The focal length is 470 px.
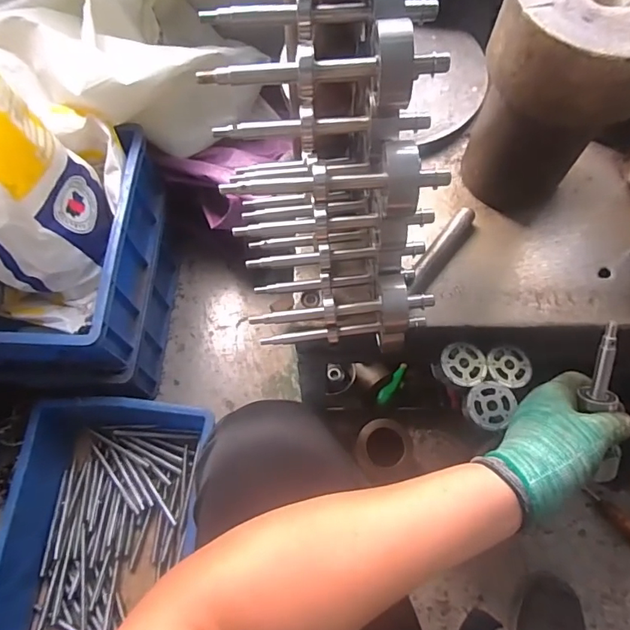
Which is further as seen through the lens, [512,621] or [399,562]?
[512,621]

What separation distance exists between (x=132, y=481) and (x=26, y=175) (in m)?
0.526

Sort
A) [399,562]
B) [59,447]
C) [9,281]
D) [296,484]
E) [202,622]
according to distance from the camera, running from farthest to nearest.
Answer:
[59,447] > [9,281] > [296,484] > [399,562] > [202,622]

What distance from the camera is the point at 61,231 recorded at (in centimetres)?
71.0

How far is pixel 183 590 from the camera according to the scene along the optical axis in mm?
315

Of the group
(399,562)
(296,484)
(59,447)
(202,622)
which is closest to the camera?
(202,622)

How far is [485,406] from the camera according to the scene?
503mm

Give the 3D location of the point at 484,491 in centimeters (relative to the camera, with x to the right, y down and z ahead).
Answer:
(12.7, 13.2, 35.3)

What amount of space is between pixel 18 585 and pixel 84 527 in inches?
4.44

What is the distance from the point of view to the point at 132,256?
2.585 ft

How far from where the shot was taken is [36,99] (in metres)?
0.776

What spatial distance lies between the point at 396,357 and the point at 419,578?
573 millimetres

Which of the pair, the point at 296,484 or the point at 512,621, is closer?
the point at 296,484

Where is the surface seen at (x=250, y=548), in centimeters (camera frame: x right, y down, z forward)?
(-4.5, 16.3, 32.9)

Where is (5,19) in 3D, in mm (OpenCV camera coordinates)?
(-481, -458, 731)

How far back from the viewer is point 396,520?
0.344 meters

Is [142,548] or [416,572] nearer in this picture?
[416,572]

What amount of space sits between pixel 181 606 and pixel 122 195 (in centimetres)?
62.7

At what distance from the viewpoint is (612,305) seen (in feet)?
1.655

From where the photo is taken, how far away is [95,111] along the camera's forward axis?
75.0 cm

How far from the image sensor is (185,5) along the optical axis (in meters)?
0.888

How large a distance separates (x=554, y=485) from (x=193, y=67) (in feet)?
2.544

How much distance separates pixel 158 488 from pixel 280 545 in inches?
22.45
